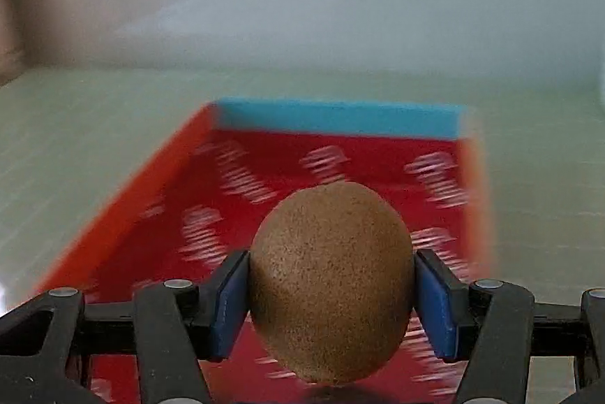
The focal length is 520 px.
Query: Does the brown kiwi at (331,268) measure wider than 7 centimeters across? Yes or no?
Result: no
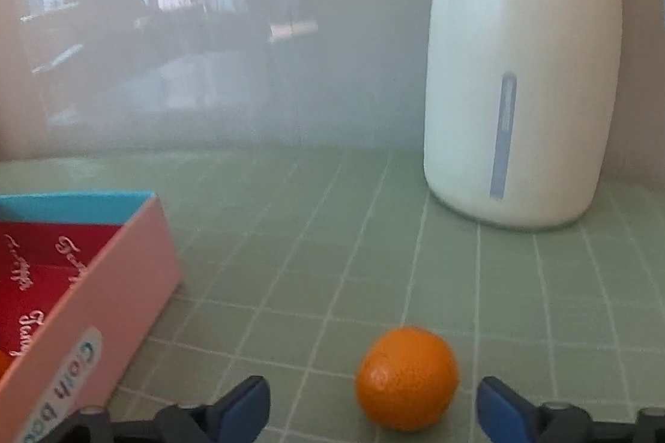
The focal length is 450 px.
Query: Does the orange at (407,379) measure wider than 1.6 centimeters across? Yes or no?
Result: yes
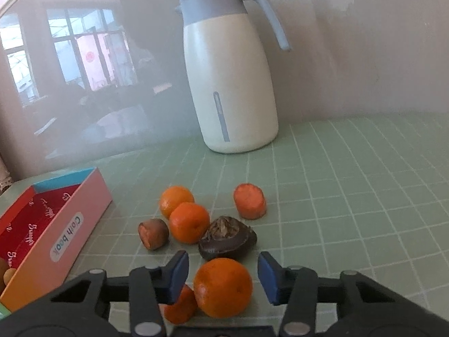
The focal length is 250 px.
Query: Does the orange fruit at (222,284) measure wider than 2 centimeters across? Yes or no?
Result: yes
